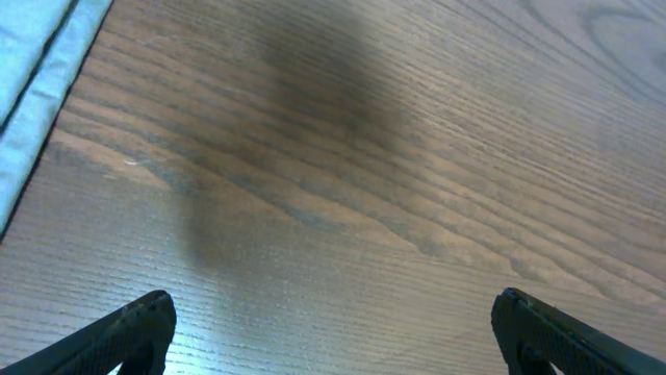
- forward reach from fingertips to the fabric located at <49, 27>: 0.12 meters.
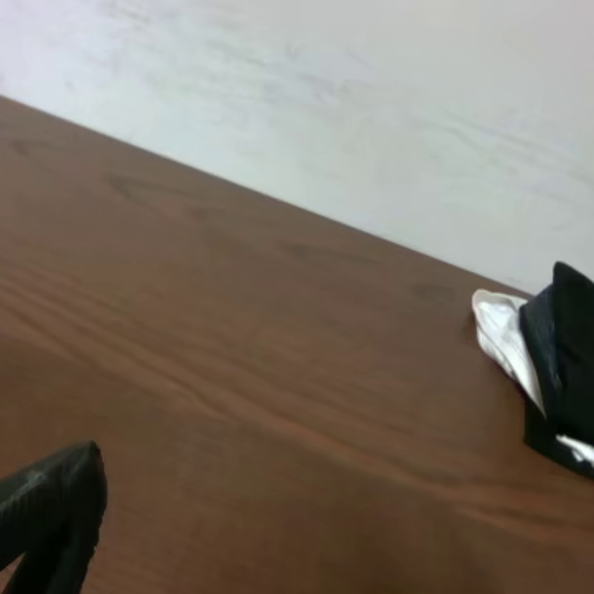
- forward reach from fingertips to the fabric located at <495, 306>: 0.39 meters.
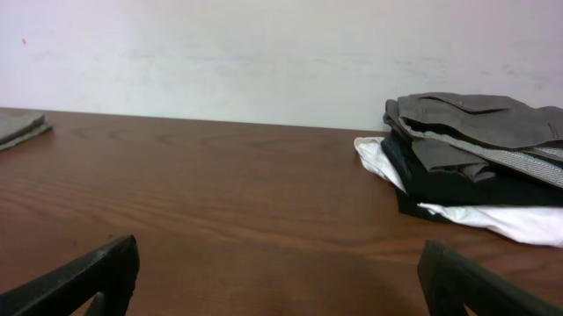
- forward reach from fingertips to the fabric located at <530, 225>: 0.19 meters.
